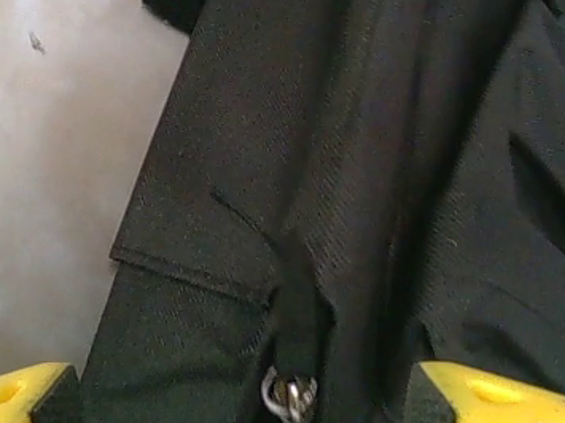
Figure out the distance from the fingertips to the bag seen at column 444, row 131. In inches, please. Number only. 4.3
